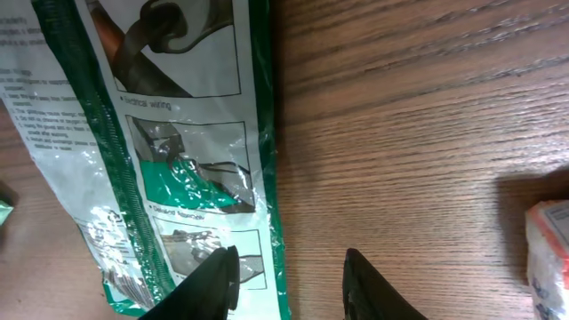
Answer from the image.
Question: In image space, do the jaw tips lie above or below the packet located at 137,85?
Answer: below

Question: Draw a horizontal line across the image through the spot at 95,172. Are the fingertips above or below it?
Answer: below

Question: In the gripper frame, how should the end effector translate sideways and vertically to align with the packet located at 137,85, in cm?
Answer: 5.1 centimeters left, 5.3 centimeters up

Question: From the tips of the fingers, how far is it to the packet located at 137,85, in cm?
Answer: around 7.9 centimeters

